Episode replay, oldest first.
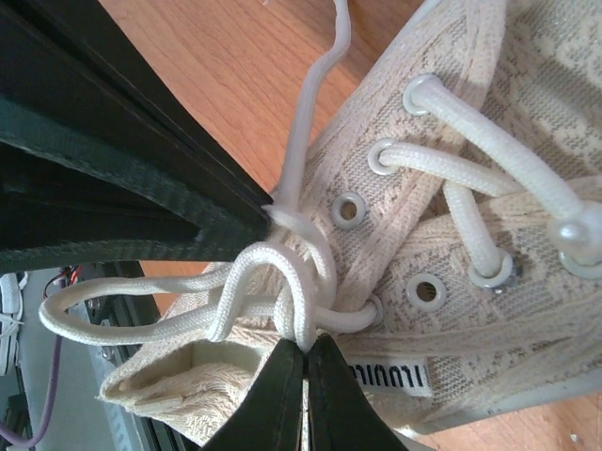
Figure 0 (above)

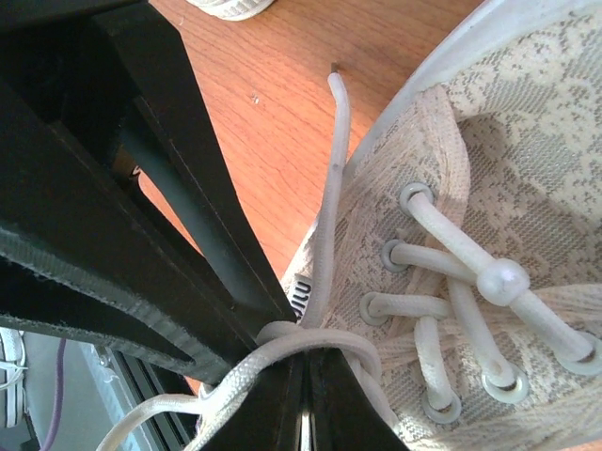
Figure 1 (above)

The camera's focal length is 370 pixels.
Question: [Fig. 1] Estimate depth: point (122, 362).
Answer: 351 mm

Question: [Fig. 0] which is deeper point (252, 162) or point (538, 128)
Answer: Point (252, 162)

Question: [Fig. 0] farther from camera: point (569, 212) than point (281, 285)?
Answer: No

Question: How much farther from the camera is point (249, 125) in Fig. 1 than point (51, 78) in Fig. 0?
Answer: 141 mm

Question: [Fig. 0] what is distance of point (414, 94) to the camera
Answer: 81 mm

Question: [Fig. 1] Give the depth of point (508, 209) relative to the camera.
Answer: 92 mm

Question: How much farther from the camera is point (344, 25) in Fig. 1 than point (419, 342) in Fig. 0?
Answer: 73 mm

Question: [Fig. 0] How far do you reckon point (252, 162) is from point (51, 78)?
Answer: 139 mm

